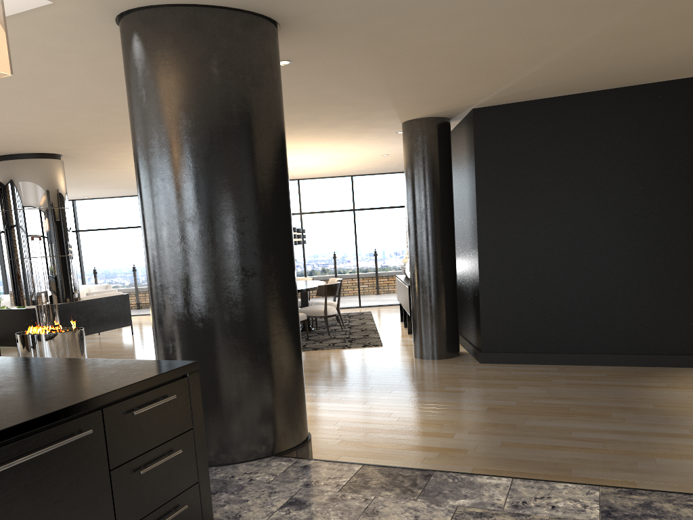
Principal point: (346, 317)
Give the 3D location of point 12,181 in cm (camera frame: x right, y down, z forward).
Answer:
(-405, -165, 725)

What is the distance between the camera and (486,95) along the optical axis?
5.74 meters

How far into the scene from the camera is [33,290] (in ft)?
24.3

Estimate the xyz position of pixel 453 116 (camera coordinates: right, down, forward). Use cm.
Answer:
(119, -224, 664)

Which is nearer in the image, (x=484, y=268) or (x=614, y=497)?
(x=614, y=497)

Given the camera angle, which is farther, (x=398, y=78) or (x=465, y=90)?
(x=465, y=90)

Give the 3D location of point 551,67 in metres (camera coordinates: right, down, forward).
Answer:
(1.67, -2.03, 4.85)

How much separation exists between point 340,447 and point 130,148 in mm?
5041

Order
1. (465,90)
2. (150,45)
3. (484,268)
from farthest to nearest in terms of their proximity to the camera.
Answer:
(484,268) > (465,90) > (150,45)

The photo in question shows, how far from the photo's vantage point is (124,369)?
2.10m

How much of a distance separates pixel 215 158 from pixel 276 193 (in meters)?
0.41

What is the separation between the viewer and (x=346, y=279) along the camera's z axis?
1254 cm

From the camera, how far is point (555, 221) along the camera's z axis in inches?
241

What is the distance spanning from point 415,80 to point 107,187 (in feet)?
27.6

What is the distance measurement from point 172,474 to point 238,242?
1.63 metres

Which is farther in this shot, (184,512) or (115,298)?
(115,298)

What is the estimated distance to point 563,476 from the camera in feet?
11.6

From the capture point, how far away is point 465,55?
4375 millimetres

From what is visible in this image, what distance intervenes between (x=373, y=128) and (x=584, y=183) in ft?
8.26

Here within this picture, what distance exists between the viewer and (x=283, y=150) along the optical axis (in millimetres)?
3547

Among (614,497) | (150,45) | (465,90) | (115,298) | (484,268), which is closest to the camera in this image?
(614,497)

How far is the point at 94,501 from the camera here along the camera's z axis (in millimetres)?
1712

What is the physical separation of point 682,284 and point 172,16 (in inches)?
200
